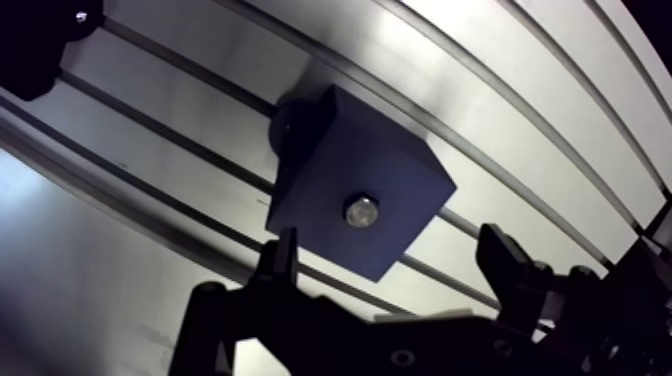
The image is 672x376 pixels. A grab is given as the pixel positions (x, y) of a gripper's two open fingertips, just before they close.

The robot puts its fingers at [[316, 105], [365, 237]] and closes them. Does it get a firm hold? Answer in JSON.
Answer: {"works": false, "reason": "finger_hits_object"}

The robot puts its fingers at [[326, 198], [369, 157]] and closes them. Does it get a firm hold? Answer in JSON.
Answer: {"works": false, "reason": "too_narrow"}

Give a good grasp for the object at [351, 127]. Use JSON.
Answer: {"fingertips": [[302, 233], [387, 111]]}

